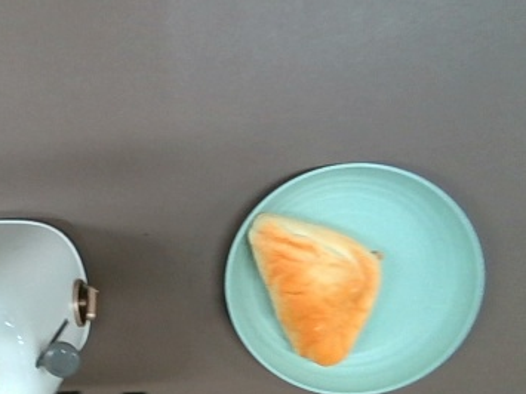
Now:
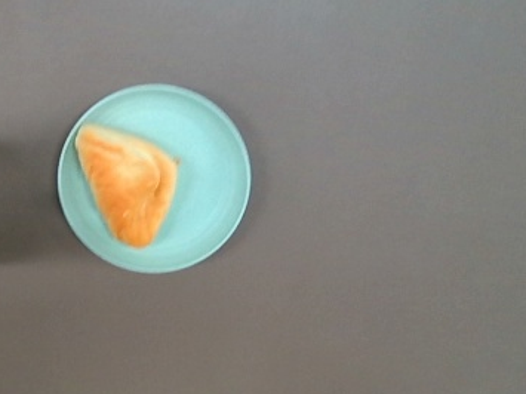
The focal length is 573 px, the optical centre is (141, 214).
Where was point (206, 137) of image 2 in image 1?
[419, 222]
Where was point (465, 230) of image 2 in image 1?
out of view
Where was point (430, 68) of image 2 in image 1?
out of view
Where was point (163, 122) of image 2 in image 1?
[361, 206]
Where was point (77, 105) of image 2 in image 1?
[247, 189]
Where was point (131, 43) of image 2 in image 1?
[317, 109]
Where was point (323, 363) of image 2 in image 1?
out of view
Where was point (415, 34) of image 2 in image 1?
out of view
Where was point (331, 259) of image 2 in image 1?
out of view
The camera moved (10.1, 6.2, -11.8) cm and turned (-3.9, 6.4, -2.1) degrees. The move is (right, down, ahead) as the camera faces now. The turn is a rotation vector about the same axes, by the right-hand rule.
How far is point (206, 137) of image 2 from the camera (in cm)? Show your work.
Match in image 1: (419, 222)
Lens distortion: small
Without the rotation = (419, 222) rotated by (3.9, -6.4, 2.1) degrees = (344, 192)
Disparity in x = 344 - 206 = 138 px
Pixels from centre = 344 - 141 = 203 px
Depth = (focal length * move right - pixels from centre * move ahead) / disparity = (573 * 10.1 - 203 * (-11.8)) / 138 = (5787.3 - (-2395.4)) / 138 = 8182.7 / 138 = 59.3 cm
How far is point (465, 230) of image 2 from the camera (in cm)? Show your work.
Match in image 1: out of view, so can't triangulate
Estimated depth: about 61.2 cm
